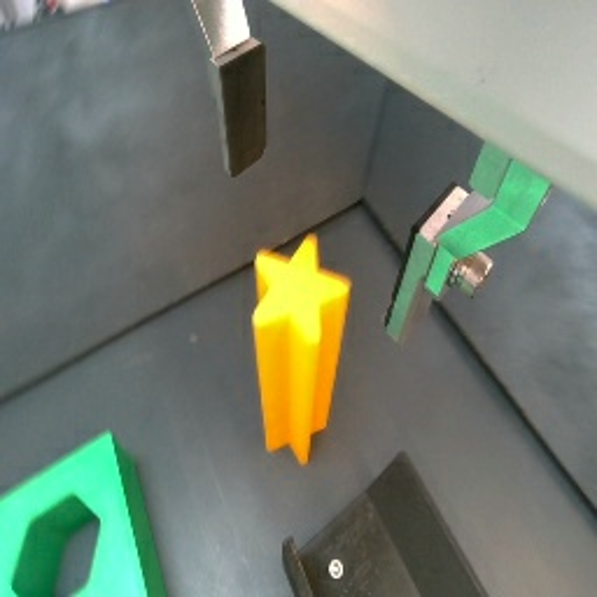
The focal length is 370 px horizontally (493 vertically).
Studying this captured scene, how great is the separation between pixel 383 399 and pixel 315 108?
241 millimetres

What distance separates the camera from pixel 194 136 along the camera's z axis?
353mm

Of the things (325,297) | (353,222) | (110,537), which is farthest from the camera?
(353,222)

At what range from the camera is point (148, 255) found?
35.1 centimetres

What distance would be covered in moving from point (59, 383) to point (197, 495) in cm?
15.6

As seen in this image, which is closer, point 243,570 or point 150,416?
point 243,570

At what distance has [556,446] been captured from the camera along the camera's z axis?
0.299 meters

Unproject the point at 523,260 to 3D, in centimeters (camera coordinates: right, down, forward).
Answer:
(20.7, -2.8, 32.3)

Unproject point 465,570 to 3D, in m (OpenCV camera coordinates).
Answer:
(0.115, 0.133, 0.239)

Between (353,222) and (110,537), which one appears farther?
(353,222)

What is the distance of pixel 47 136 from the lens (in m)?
0.309

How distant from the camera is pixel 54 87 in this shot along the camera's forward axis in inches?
12.10

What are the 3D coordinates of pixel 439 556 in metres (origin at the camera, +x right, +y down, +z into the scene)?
(0.102, 0.132, 0.250)

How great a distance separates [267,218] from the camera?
0.393 meters

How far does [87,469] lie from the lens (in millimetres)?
252

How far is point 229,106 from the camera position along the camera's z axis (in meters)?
0.129

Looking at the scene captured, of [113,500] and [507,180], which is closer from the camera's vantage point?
[507,180]

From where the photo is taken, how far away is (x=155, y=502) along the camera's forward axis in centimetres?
29.0

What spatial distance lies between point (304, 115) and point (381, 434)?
0.257 metres

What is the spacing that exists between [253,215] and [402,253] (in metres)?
0.167

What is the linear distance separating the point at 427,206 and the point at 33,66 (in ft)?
1.223

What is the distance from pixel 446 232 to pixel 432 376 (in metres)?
0.263

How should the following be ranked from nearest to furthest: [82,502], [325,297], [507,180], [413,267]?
[507,180] → [413,267] → [325,297] → [82,502]
